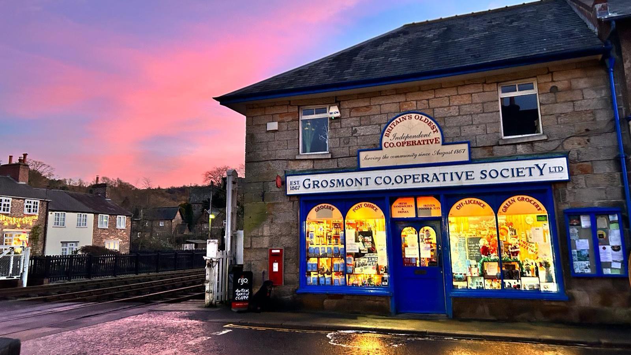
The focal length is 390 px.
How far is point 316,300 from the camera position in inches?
400

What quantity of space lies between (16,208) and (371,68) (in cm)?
3429

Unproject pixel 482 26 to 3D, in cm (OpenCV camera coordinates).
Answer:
(508, -461, 1191)

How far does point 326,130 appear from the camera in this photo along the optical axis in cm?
1095

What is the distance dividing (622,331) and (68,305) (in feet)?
48.6

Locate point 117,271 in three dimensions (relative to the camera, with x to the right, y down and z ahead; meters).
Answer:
(-12.53, 5.93, 24.73)

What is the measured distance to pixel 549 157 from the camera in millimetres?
8891

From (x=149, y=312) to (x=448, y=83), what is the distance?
10.1m

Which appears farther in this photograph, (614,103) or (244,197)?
(244,197)

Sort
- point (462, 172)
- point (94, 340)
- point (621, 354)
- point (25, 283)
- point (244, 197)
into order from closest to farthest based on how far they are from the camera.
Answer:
point (621, 354) → point (94, 340) → point (462, 172) → point (244, 197) → point (25, 283)

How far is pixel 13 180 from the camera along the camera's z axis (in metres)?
33.6

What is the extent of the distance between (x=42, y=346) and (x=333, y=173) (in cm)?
715

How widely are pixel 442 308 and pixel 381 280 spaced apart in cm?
157

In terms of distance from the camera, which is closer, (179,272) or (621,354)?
(621,354)

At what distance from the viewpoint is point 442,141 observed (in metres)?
9.78

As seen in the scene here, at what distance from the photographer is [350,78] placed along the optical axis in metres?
10.6

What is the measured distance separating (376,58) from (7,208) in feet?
111

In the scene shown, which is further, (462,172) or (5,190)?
(5,190)

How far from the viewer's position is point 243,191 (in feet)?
38.3

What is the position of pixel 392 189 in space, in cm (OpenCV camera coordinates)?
(195, 31, 995)

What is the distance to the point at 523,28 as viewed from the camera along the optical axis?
1091cm

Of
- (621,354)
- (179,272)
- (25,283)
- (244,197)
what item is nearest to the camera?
(621,354)

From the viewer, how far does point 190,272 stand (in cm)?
2934
